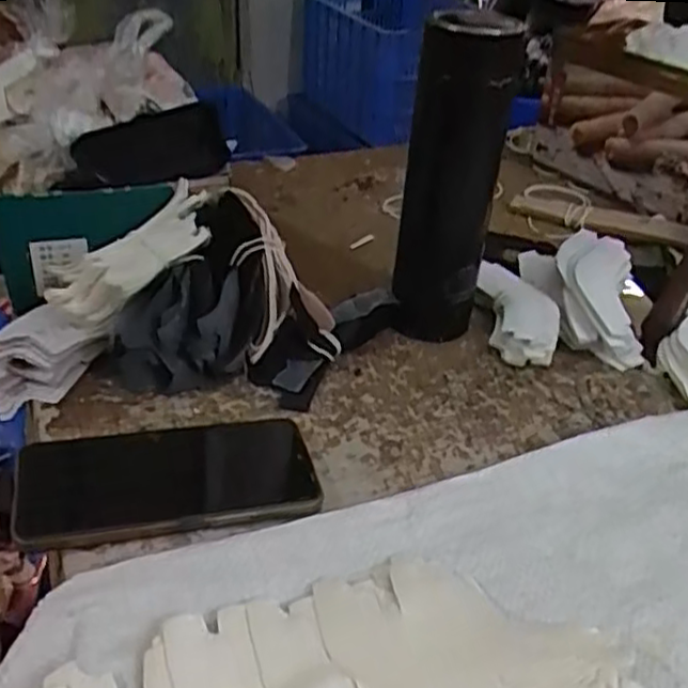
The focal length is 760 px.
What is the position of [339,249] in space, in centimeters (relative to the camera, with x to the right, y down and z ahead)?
(-0.5, -9.0, 72.4)

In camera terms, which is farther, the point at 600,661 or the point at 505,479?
the point at 505,479

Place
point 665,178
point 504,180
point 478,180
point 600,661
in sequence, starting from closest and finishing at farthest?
point 600,661 → point 478,180 → point 665,178 → point 504,180

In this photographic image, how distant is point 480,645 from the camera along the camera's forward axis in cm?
33.0

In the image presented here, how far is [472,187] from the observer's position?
533mm

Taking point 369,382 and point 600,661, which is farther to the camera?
point 369,382

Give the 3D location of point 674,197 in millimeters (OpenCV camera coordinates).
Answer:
(333, -148, 774)

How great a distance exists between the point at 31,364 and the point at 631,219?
60.0 centimetres

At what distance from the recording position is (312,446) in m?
0.47

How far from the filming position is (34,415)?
0.48 m

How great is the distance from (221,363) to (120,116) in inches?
9.22

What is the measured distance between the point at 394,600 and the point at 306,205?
1.776ft

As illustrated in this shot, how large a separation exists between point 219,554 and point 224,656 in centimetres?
6.3

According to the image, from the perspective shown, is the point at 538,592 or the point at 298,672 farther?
the point at 538,592

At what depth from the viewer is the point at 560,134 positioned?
899mm

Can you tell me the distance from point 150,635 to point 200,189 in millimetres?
341

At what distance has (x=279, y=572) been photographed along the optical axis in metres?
0.38

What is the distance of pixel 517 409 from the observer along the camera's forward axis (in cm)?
52.7

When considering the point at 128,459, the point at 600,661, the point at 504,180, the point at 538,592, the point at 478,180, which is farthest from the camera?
the point at 504,180

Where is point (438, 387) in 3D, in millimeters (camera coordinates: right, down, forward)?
(67, 31, 542)

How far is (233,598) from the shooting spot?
0.36m

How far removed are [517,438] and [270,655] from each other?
234 mm

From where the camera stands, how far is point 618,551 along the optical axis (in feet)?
1.36
